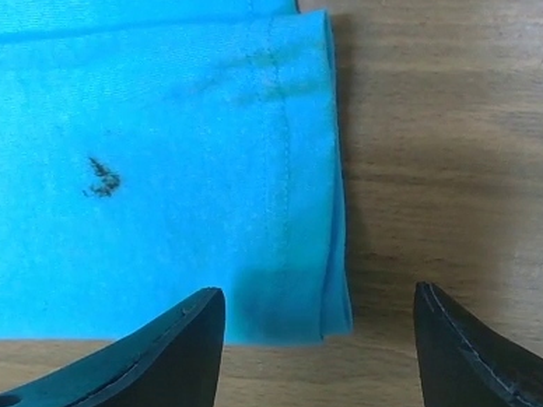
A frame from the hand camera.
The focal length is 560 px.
the cloth located at (112, 111) forward offset from the jaw tips along the approach axis:
4.1 cm
the cloth located at (112, 111) lateral position vs fingertips:
5.6 cm left
